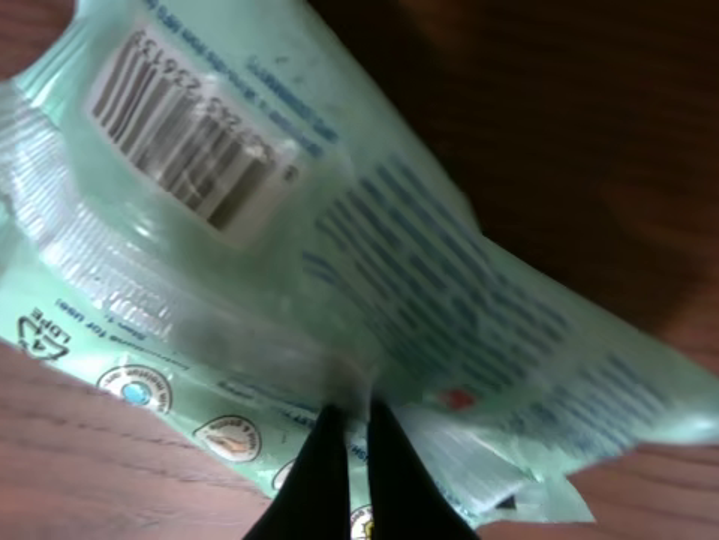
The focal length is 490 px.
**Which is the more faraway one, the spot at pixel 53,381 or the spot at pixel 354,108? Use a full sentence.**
Of the spot at pixel 53,381 and the spot at pixel 354,108, the one farther from the camera is the spot at pixel 53,381.

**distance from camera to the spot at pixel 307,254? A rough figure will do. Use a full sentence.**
The spot at pixel 307,254 has a depth from the camera of 9 cm.

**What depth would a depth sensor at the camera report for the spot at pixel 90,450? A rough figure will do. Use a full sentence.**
The spot at pixel 90,450 sits 11 cm from the camera.

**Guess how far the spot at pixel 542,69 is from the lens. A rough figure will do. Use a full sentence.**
Measured from the camera, the spot at pixel 542,69 is 9 cm away.

